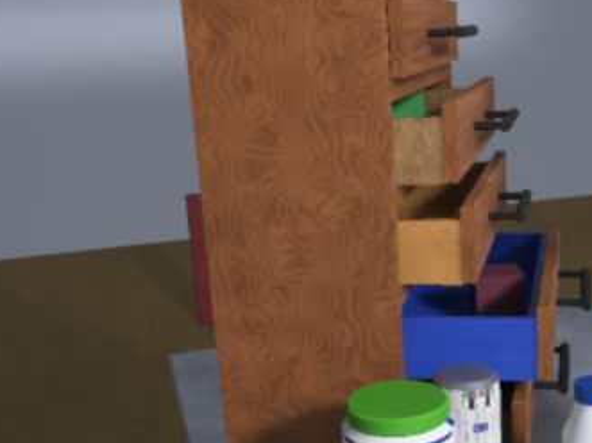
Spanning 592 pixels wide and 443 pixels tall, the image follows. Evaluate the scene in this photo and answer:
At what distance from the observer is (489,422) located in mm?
709

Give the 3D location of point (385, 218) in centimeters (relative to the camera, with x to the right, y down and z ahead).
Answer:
(7.3, -0.2, 75.4)

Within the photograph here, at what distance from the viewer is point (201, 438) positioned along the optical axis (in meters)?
0.969

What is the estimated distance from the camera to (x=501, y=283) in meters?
0.916

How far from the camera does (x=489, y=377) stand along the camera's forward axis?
0.709 meters

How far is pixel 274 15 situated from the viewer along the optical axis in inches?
29.38

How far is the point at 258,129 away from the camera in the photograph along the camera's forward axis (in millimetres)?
770

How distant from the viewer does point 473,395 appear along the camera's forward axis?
2.298ft

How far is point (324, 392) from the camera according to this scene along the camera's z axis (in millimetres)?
802

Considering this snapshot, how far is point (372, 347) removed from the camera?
2.561ft

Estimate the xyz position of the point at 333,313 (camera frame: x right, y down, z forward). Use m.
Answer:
(0.032, 0.078, 0.784)
